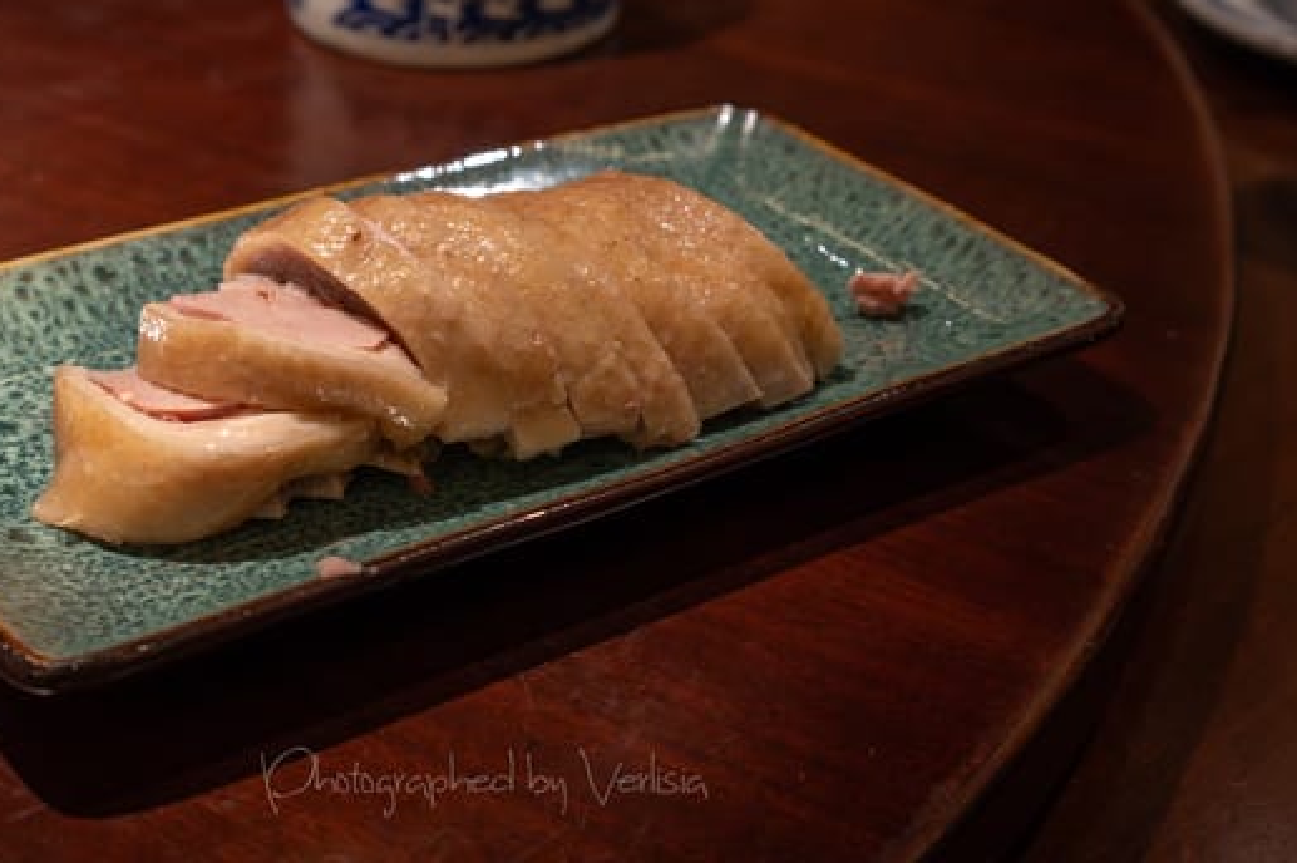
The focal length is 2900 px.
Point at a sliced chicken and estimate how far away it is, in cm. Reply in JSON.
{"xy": [435, 347], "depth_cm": 50.3}
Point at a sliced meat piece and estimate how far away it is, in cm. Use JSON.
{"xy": [181, 465], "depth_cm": 48.2}
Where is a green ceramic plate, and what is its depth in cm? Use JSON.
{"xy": [86, 299], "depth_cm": 56.4}
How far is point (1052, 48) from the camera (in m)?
0.762
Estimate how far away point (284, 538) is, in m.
0.494
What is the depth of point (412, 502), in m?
0.505
